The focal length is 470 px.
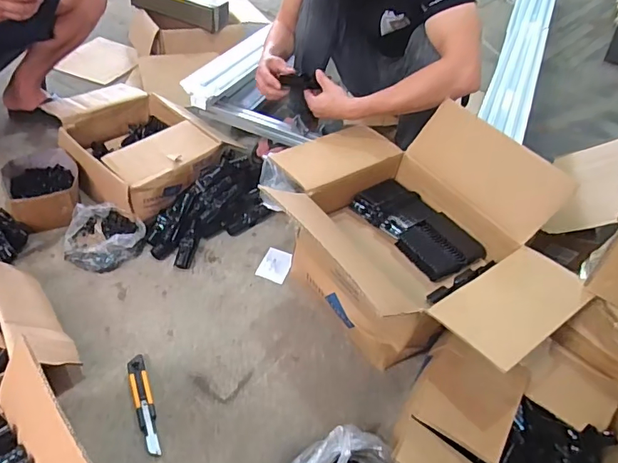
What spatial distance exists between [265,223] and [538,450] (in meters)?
0.72

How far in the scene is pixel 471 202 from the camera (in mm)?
961

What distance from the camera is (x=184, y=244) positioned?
1.07 m

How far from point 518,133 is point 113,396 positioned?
1.15 meters

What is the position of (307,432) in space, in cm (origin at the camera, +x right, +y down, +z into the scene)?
(-0.4, 35.0, 82.1)

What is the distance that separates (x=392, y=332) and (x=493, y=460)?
23.4cm

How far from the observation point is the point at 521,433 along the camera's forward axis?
77.1 centimetres

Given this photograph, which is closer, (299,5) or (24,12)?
(24,12)

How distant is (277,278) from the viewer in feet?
3.52

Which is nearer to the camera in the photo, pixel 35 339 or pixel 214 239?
pixel 35 339

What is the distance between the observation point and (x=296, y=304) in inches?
40.45

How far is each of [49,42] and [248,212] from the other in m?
0.72

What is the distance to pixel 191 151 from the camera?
113.9 cm

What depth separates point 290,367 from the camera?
0.92 meters

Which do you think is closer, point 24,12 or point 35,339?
point 35,339

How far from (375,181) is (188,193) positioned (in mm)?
446

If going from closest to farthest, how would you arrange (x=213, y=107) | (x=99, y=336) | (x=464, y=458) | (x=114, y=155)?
1. (x=464, y=458)
2. (x=99, y=336)
3. (x=114, y=155)
4. (x=213, y=107)

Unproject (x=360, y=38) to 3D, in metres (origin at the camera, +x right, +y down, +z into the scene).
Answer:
(0.132, -0.503, 1.239)

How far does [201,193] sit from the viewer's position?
3.708ft

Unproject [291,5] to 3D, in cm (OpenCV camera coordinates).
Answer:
(-4.7, -58.3, 121.5)

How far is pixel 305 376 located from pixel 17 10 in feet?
3.18

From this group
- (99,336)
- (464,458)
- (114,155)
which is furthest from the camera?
(114,155)

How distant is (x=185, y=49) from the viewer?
165.0cm
